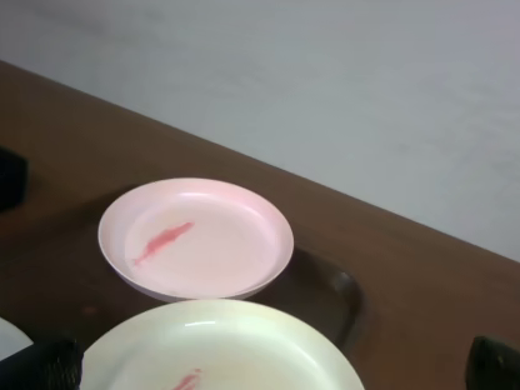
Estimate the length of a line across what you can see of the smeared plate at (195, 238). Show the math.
Real size ~ 18.7 cm
Opposite edges: (99, 240), (293, 240)
Size in the image = 293 - 99 = 194 px
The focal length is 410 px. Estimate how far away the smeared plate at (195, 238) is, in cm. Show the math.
Distance from the camera = focal length * real size / size in the image = 410 * 18.7 / 194 = 39.5 cm
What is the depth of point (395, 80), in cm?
55.0
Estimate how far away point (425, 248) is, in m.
0.54
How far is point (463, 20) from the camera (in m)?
0.49
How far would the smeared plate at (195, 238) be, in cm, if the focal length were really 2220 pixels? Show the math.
Distance from the camera = focal length * real size / size in the image = 2220 * 18.7 / 194 = 214.0 cm
